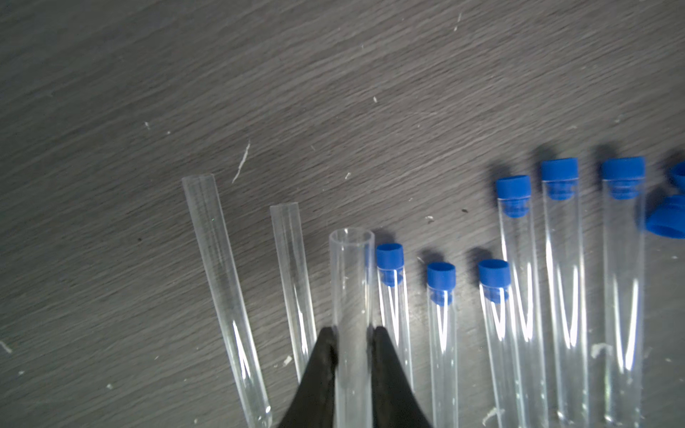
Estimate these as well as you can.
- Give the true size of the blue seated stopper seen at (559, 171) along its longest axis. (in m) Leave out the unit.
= 0.021
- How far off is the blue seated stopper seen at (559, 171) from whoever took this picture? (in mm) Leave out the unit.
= 127
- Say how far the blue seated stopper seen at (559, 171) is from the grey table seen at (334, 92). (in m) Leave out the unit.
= 0.128
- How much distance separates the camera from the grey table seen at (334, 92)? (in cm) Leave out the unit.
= 13.5
